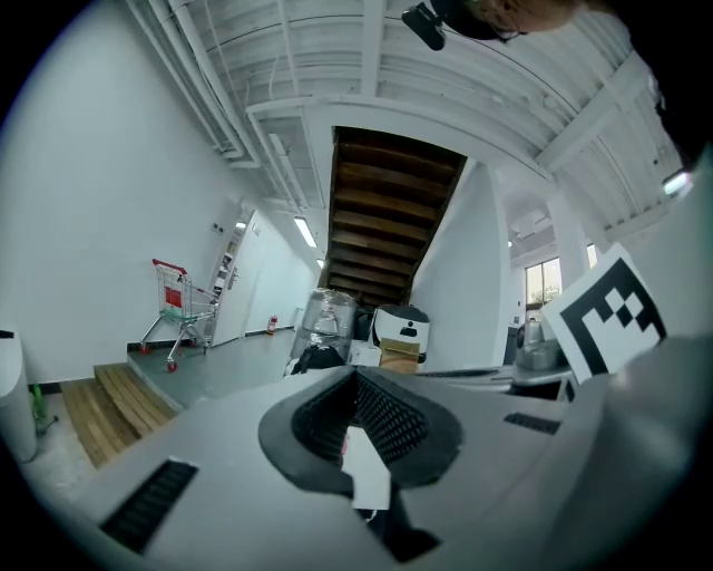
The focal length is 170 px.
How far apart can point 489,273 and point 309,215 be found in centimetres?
298.7

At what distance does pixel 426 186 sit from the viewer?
1497mm

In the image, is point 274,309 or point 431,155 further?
point 274,309

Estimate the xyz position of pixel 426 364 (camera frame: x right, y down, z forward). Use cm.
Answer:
(74.3, 84.2, 158.2)

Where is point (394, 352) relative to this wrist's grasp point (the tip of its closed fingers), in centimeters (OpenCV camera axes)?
(30.0, 48.3, 111.6)

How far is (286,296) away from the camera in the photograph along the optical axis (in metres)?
4.261

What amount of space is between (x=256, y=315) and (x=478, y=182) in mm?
3861

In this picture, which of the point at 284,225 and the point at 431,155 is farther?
the point at 284,225

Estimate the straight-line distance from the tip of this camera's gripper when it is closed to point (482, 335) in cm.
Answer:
119.8

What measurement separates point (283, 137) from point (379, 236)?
1.653 meters

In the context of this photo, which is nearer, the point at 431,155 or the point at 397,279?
the point at 431,155

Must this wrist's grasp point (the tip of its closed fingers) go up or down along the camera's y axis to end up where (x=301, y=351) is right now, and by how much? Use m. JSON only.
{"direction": "down", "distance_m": 0.580}

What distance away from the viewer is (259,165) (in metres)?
1.504

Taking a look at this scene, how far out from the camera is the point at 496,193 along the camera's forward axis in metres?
0.999

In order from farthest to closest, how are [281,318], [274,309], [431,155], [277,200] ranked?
1. [281,318]
2. [274,309]
3. [277,200]
4. [431,155]

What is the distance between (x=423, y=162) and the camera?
1314 millimetres

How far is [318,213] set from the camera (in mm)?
2846

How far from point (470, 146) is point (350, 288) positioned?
2310 millimetres

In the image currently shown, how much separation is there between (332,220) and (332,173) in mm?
539

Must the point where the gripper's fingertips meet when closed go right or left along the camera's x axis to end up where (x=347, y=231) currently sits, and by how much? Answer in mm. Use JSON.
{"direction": "left", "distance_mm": 112}

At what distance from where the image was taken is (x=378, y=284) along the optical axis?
2685 millimetres

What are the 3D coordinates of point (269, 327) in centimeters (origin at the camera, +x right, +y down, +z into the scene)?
(-195.1, 98.9, 350.3)

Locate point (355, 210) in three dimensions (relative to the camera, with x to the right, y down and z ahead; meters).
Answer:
(0.010, -0.870, 1.885)

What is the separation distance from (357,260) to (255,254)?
1.668 meters

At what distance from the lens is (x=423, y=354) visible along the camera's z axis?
4.788ft

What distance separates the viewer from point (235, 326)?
91.09 inches

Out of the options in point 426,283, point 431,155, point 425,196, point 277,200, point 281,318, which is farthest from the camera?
point 281,318
